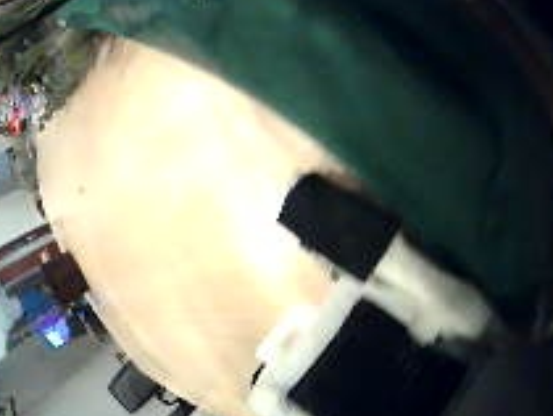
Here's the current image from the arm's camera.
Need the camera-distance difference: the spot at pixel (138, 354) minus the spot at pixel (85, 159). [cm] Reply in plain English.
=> Around 18.3 cm deeper.
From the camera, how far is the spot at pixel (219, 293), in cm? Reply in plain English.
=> The camera is 9.5 cm from the spot at pixel (219, 293).
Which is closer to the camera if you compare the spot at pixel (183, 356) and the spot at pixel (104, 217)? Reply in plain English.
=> Closer: the spot at pixel (104, 217)
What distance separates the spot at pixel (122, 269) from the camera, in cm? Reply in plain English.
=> It's roughly 15.2 cm from the lens.
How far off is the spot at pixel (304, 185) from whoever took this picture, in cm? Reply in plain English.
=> Roughly 5.5 cm.
